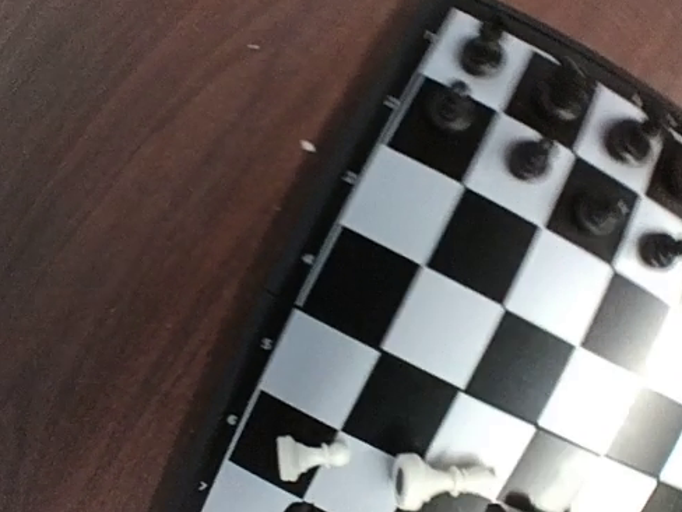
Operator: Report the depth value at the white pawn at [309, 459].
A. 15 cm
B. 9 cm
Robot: A. 15 cm
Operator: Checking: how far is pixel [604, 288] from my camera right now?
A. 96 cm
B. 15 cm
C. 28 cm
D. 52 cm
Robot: B. 15 cm
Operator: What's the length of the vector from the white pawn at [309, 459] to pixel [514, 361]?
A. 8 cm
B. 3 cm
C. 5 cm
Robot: A. 8 cm
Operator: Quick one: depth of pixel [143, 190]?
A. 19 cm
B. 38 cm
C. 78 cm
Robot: A. 19 cm
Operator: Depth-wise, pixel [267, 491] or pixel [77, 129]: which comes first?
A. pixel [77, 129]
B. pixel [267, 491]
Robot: B. pixel [267, 491]
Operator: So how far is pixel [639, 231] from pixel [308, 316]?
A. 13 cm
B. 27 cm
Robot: A. 13 cm
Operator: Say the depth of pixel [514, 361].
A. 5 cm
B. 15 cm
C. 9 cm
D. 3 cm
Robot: B. 15 cm
